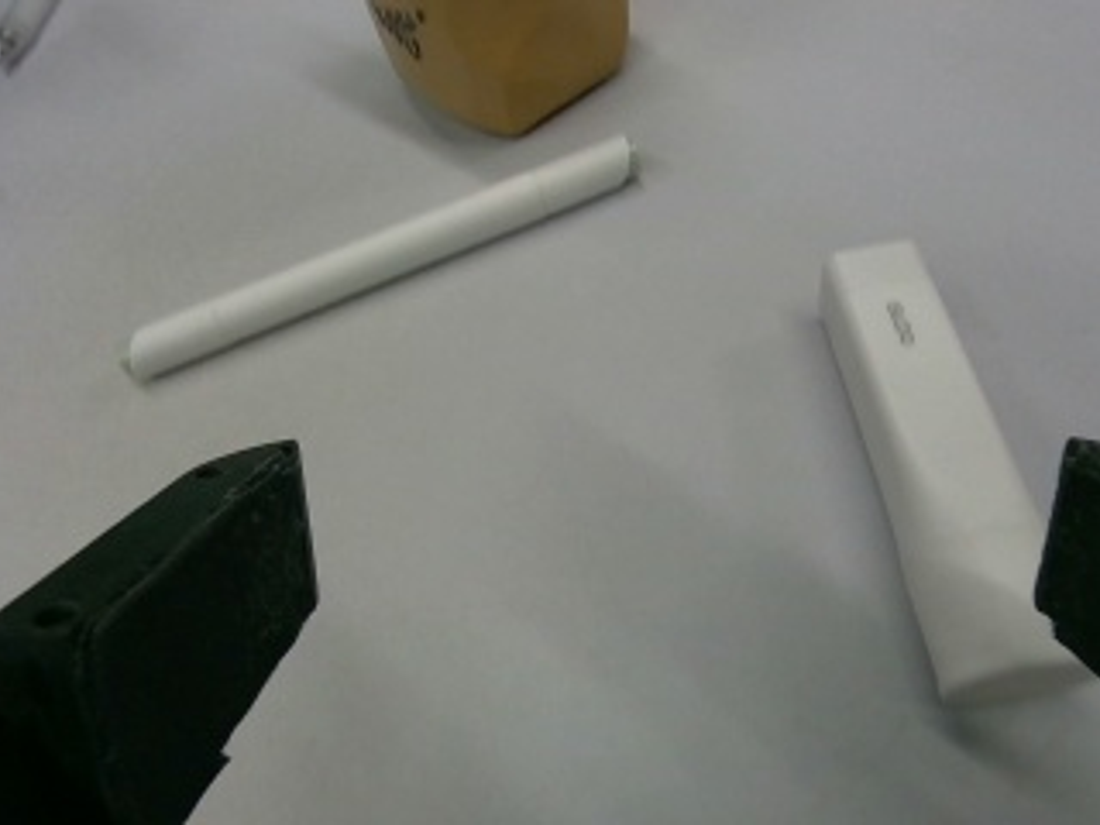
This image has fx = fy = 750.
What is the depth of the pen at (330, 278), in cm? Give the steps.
Actual size ≈ 14.6 cm
Edges: (124, 362), (637, 155)
Apparent size = √((637 - 124)² + (362 - 155)²) = 553 px
Distance from the camera = focal length · actual size / apparent size = 750 · 14.6 / 553 = 19.8 cm
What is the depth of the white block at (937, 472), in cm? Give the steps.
Actual size ≈ 2.3 cm
Edges: (878, 491), (1009, 451)
Apparent size = √((1009 - 878)² + (491 - 451)²) = 137 px
Distance from the camera = focal length · actual size / apparent size = 750 · 2.3 / 137 = 12.6 cm
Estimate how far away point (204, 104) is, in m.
0.268
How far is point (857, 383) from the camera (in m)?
0.148
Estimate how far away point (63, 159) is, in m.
0.264
